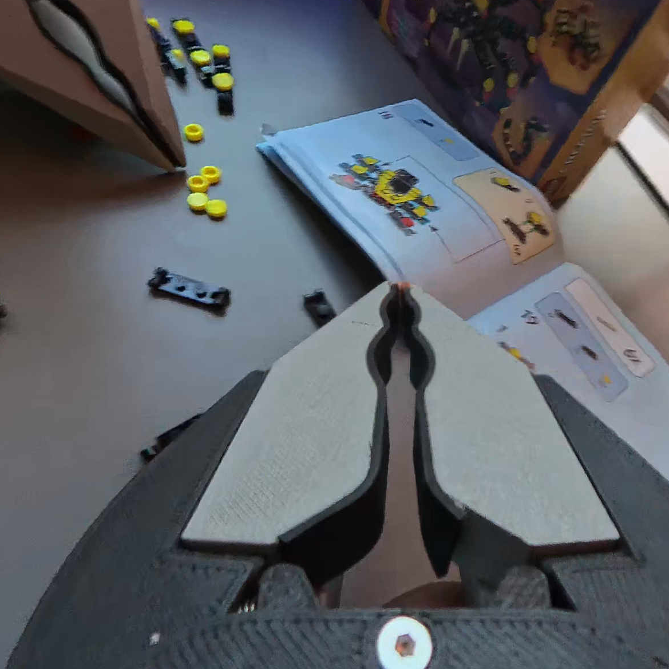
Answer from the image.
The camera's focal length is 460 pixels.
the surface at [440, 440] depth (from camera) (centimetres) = 7.9
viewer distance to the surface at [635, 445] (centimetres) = 18.1
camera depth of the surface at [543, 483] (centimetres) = 6.8
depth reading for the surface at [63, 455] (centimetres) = 16.1
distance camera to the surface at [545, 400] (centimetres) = 8.4
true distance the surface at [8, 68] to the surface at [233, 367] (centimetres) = 12.6
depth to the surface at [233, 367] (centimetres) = 18.0
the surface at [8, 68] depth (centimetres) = 17.6
